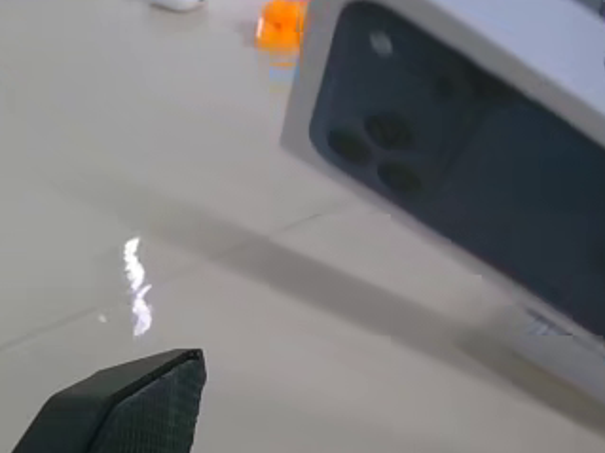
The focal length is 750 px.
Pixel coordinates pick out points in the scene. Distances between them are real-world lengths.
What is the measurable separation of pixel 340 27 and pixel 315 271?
0.476 ft

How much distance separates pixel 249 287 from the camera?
1.058 ft

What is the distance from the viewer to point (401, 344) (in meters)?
0.300

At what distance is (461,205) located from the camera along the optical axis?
237mm

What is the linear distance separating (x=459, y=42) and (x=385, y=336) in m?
0.143

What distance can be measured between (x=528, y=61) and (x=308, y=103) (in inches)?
3.03

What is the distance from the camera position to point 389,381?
280 mm

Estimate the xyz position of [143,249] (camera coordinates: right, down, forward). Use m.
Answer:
(-0.069, 0.011, 0.338)

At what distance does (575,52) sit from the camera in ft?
0.629

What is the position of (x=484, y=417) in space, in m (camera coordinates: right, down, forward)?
(0.068, 0.071, 0.267)

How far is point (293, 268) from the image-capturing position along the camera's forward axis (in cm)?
33.6

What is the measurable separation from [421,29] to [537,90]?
3.4 centimetres

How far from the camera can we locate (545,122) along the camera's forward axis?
19.5cm

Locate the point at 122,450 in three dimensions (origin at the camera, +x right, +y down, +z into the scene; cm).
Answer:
(-1.8, 2.2, 7.4)

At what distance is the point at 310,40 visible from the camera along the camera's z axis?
0.222 m

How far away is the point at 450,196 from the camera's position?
0.237 metres

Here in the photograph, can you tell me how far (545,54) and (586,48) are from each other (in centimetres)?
1.4

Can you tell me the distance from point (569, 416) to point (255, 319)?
5.12 inches
